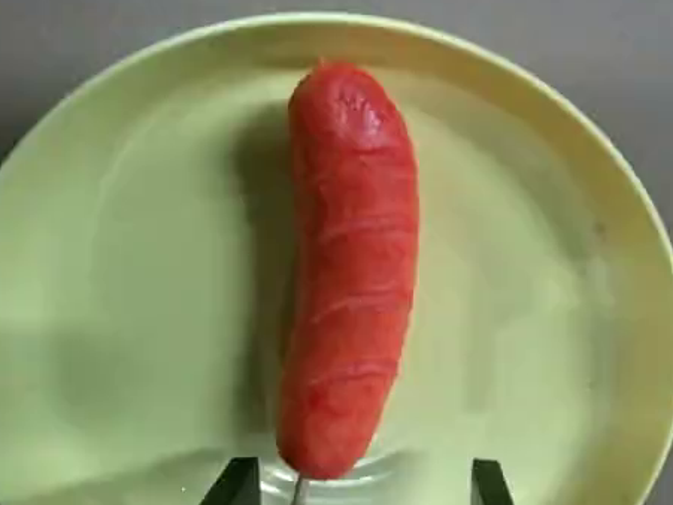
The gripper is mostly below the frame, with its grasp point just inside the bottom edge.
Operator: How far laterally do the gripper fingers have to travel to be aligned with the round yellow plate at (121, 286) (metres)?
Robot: About 0.063 metres to the left.
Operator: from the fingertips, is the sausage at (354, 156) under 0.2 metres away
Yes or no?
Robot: yes
